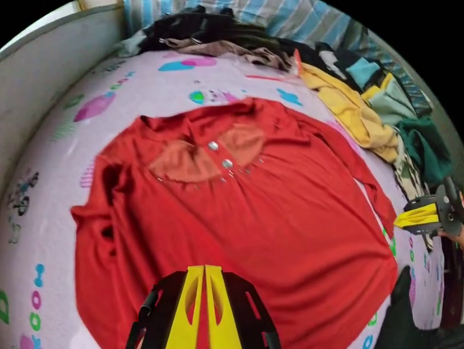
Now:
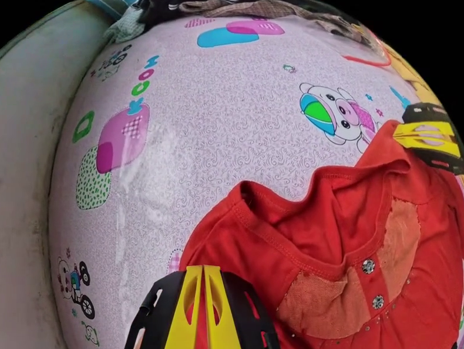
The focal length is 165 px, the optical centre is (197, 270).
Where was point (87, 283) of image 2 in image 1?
[34, 186]
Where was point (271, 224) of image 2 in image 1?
[154, 131]
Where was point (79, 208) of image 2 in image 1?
[52, 142]
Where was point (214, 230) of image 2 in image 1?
[125, 136]
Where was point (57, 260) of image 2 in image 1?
[16, 181]
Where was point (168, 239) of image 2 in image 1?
[101, 145]
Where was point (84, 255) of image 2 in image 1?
[42, 167]
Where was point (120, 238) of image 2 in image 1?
[72, 150]
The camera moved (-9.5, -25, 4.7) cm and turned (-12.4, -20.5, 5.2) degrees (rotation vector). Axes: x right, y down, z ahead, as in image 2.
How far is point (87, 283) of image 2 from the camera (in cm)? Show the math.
In image 1: (34, 186)
Lens distortion: too large to triangulate
Depth by eye ~ 26.9 cm
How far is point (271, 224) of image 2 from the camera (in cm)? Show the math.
In image 1: (154, 131)
Lens distortion: too large to triangulate
Depth by eye ~ 14.2 cm
